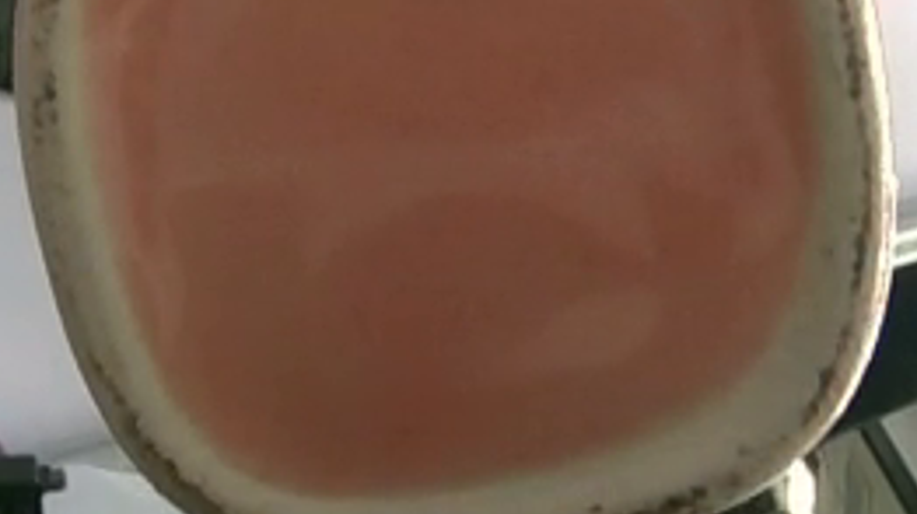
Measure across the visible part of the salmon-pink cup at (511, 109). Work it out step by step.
True size ≈ 5.3 cm
Edges: (29, 190), (878, 48)
Size in pixels = √((878 − 29)² + (190 − 48)²) = 861 px
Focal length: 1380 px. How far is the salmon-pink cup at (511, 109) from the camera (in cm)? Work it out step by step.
Distance = focal length × true size / size in pixels = 1380 × 5.3 / 861 = 8.5 cm
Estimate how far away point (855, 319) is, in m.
0.09
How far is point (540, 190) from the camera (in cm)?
8.5
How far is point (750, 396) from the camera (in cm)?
8.7
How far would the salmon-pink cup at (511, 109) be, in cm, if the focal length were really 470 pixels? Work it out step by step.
Distance = focal length × true size / size in pixels = 470 × 5.3 / 861 = 2.9 cm
